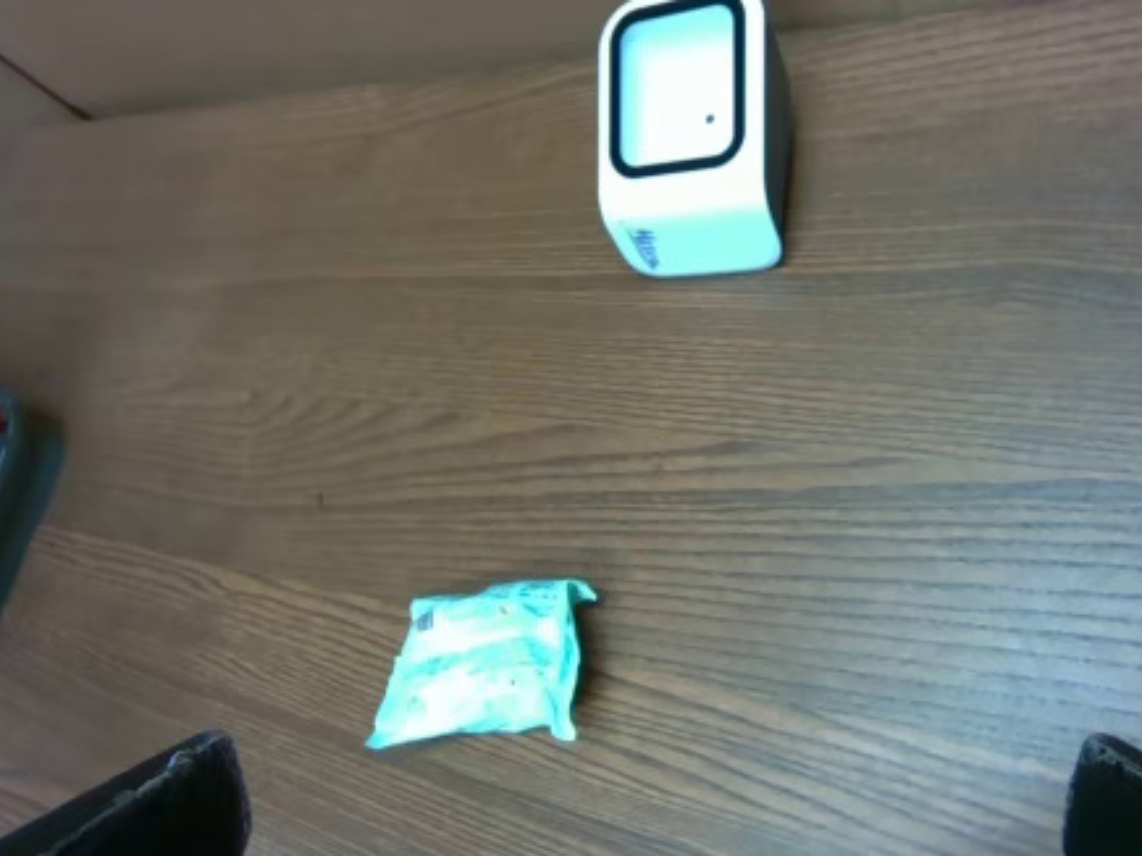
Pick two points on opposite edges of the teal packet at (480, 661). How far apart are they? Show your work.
Physical size: about 6.7 cm
Endpoints: (478, 594), (484, 730)
Size in the image = sqrt((484 - 478)^2 + (730 - 594)^2) = 136 px
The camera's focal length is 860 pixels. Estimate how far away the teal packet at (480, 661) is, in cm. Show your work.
Distance = focal length * physical size / size in the image = 860 * 6.7 / 136 = 42.4 cm
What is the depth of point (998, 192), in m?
0.416
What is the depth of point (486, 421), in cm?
50.2
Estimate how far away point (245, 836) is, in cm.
9.7
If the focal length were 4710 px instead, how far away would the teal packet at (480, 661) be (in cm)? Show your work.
Distance = focal length * physical size / size in the image = 4710 * 6.7 / 136 = 232.0 cm
